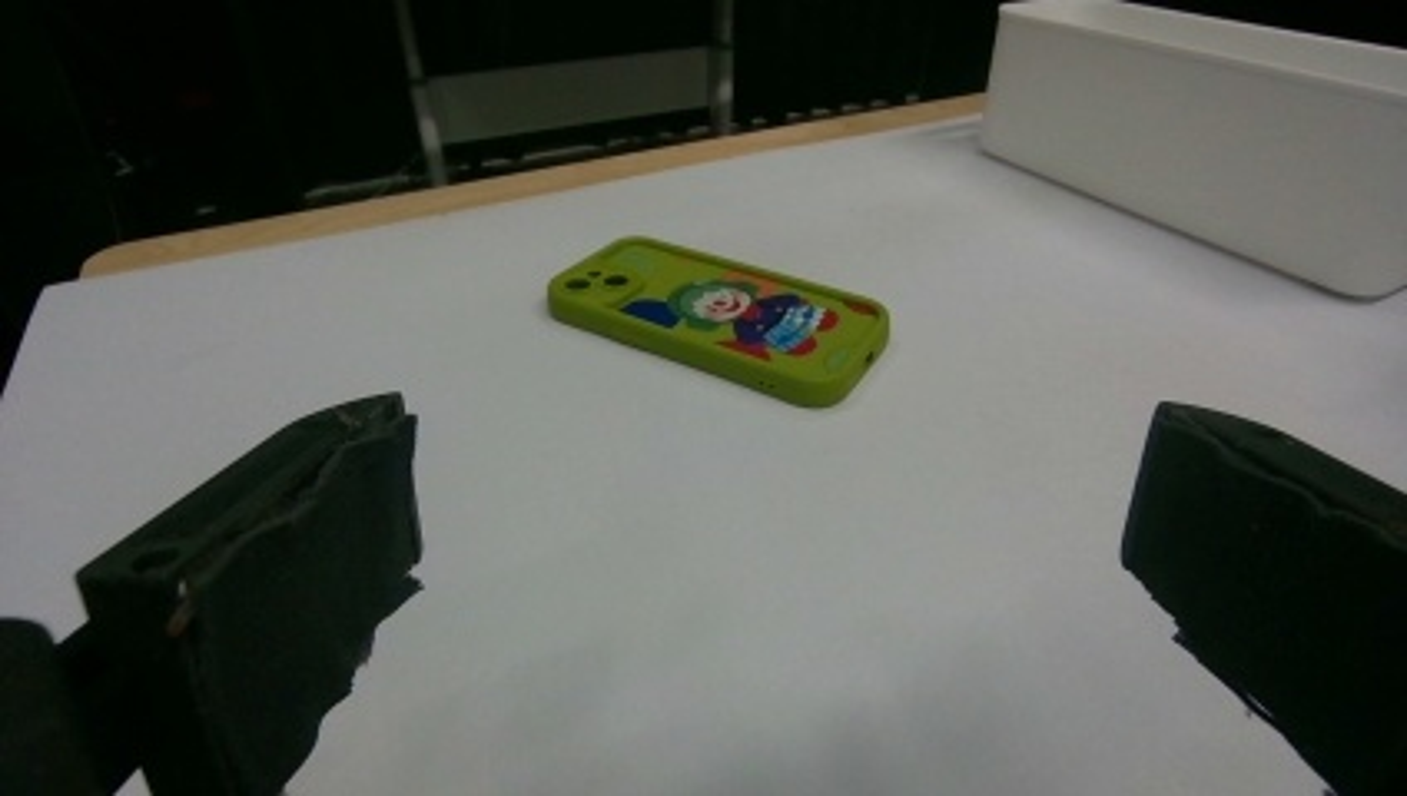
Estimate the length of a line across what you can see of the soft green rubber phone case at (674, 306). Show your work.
Real span ≈ 15.1 cm
Endpoints: (562, 275), (872, 362)
Apparent span = √((872 - 562)² + (362 - 275)²) = 322 px
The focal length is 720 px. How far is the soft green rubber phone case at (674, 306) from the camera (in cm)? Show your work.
Distance = focal length · real span / apparent span = 720 · 15.1 / 322 = 33.8 cm
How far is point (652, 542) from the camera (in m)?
0.23
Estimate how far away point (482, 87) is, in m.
1.63
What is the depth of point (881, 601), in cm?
21.6
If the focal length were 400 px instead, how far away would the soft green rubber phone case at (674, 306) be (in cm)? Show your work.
Distance = focal length · real span / apparent span = 400 · 15.1 / 322 = 18.8 cm
